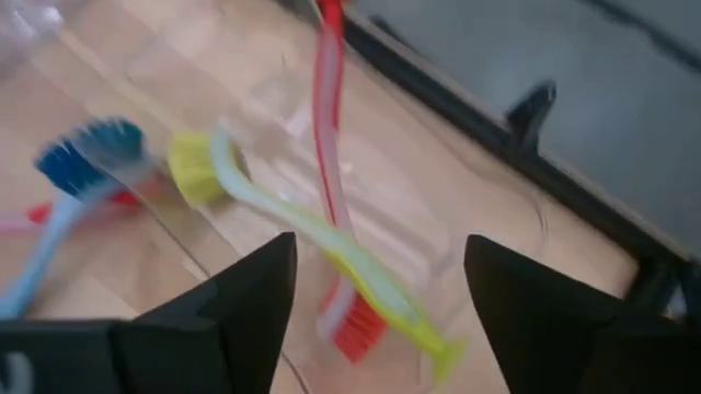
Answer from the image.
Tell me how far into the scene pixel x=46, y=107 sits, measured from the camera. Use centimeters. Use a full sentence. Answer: The camera sees pixel x=46, y=107 at a depth of 31.8 centimetres.
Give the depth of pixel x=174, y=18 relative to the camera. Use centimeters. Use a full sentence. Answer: Measured from the camera, pixel x=174, y=18 is 34.6 centimetres away.
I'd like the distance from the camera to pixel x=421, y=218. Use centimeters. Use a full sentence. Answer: From the lens, pixel x=421, y=218 is about 31.0 centimetres away.
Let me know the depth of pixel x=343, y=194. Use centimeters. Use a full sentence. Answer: By my estimate, pixel x=343, y=194 is 31.1 centimetres from the camera.
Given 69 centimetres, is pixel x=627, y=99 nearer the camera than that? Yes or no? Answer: yes
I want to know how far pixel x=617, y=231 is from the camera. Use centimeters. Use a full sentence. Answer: The camera sees pixel x=617, y=231 at a depth of 31.0 centimetres.
